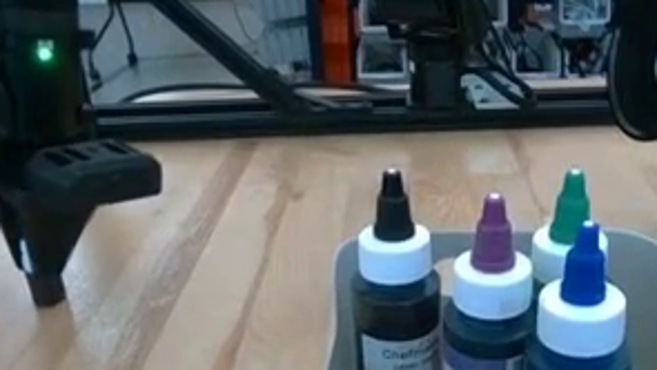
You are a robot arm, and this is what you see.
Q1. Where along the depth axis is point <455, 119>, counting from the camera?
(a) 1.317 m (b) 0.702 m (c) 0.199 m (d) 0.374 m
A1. (b) 0.702 m

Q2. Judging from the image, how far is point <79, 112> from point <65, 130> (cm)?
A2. 1.4 cm

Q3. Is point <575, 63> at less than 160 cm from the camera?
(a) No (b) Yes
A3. (a) No

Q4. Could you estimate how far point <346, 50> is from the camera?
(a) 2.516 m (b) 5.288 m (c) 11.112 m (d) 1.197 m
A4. (a) 2.516 m

